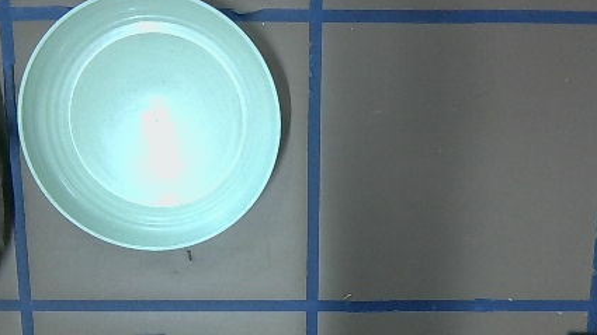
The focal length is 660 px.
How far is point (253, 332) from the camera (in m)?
0.552
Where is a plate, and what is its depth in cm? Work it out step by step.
Position in the image: (152, 115)
Endpoints: (18, 118), (280, 118)
Size in the image = 280 - 18 = 262 px
True size ~ 19.4 cm
Depth = focal length * true size / size in the image = 660 * 19.4 / 262 = 48.9 cm
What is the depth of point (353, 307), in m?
0.549
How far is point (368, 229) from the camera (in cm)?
53.6
